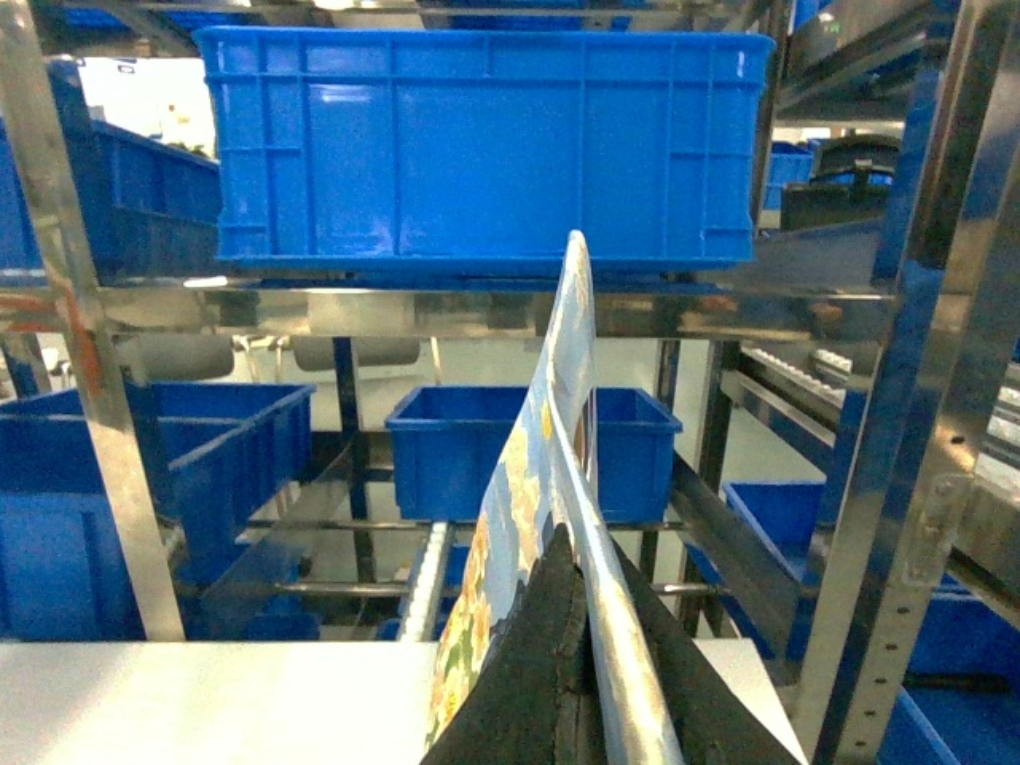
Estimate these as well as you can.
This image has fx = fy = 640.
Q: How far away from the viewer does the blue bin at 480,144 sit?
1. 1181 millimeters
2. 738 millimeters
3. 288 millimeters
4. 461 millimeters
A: 4
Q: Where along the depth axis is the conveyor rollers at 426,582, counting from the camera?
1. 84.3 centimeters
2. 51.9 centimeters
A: 1
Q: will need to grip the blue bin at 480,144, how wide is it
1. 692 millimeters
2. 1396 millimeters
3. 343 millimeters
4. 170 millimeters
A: 4
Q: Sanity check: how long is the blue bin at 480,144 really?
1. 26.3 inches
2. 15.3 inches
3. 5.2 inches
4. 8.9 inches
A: 2
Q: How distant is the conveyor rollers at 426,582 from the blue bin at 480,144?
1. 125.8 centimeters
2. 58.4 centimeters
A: 2
